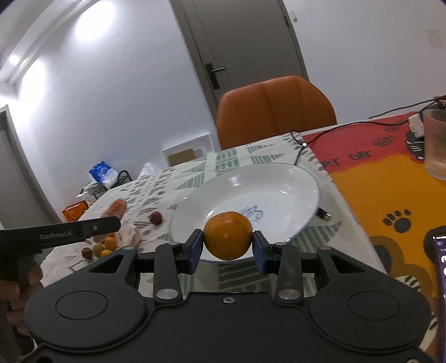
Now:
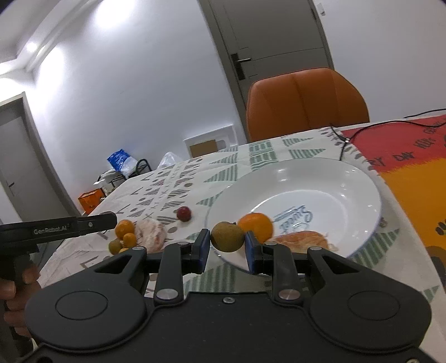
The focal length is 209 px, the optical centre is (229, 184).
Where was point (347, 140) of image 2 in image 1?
[304, 144]
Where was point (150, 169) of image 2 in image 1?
[130, 179]
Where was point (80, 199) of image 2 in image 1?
[64, 212]
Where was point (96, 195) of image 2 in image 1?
[80, 207]
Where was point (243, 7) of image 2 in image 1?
[218, 18]
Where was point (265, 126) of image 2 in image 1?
[234, 135]
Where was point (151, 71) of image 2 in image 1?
[129, 83]
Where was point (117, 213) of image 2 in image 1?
hidden
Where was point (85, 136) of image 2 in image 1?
[67, 149]
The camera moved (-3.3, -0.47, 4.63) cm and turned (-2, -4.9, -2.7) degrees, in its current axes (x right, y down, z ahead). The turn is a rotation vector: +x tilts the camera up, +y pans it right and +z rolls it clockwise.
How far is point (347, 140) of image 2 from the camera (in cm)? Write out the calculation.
In image 1: (304, 144)
Lens distortion: too large to triangulate
Depth ≈ 36.9 cm
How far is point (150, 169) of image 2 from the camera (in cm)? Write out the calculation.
In image 1: (130, 179)
Lens distortion: too large to triangulate
Depth ≈ 204.4 cm
